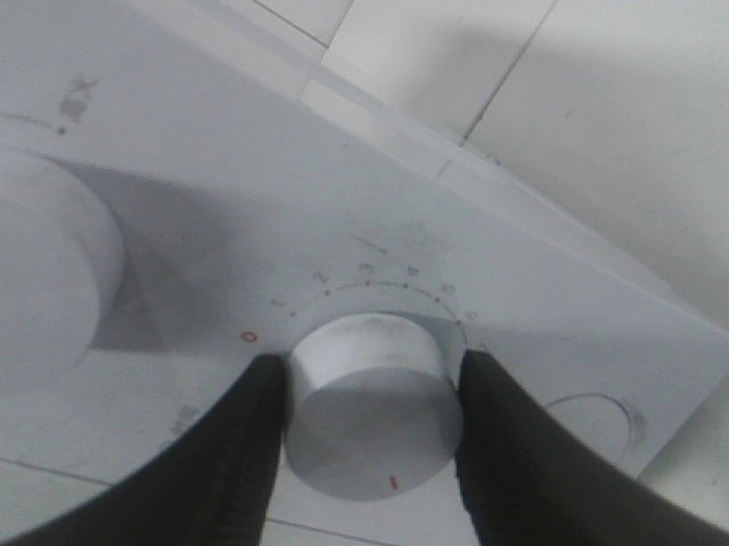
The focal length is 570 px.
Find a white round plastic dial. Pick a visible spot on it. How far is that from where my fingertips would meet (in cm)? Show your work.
Where the fingertips would meet: pixel (365, 399), depth ~ 12.0 cm
White round plastic dial: pixel (375, 415), depth ~ 10.7 cm
Forward = object depth - fingertip depth = 10.7 - 12.0 = -1.3 cm
Right of the fingertips ~ 0.2 cm
Down from the fingertips ~ 0.0 cm
Distance = sqrt(forward**2 + right**2 + down**2) = sqrt((-1.3)**2 + 0.2**2 + 0.0**2) = 1.3 cm
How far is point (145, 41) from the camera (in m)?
0.088
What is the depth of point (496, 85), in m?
0.407
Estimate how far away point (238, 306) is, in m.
0.112
